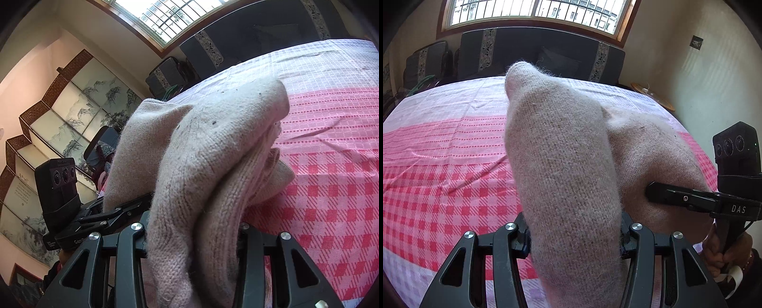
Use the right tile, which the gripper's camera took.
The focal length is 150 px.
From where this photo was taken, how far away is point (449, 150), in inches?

7.6

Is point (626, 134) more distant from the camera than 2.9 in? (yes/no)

yes

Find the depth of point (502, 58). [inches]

34.5

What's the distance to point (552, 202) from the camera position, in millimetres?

83

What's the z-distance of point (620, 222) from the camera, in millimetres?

86

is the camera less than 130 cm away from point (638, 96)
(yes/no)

yes

